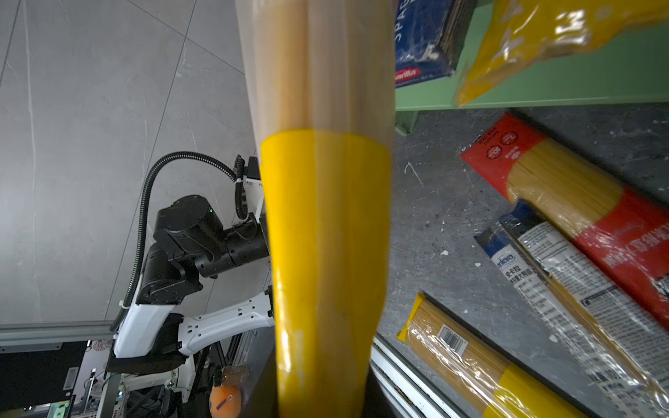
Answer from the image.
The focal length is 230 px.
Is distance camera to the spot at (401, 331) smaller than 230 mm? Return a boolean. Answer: False
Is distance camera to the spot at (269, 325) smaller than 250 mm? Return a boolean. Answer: False
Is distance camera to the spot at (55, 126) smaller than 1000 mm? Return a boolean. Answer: True
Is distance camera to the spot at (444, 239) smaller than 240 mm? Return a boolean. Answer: False
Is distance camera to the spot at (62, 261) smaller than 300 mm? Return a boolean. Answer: False
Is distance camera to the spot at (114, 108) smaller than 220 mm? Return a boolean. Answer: False
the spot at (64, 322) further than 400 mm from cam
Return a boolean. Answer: True
